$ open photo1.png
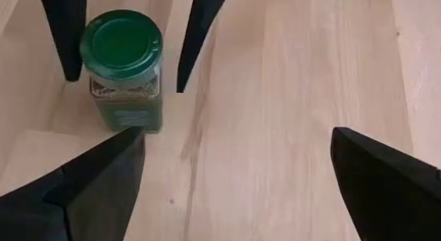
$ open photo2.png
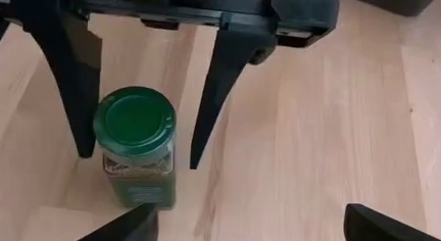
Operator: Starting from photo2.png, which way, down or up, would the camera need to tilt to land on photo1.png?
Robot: Down
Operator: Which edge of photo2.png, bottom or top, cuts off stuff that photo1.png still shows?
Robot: Bottom
